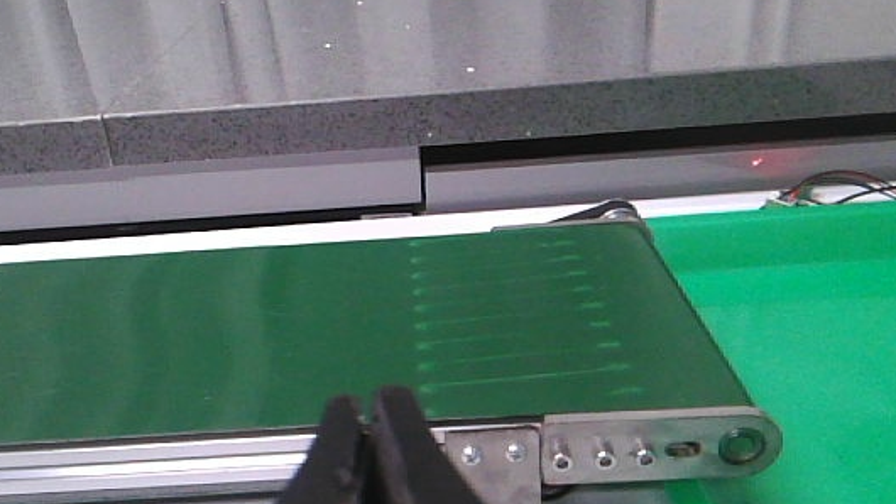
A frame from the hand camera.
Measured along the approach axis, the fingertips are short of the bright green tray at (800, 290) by 33.5 centimetres.
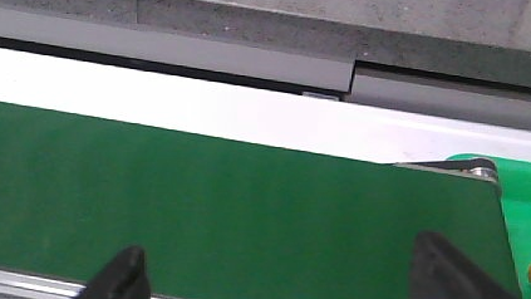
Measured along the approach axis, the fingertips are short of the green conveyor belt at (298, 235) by 24.6 centimetres.
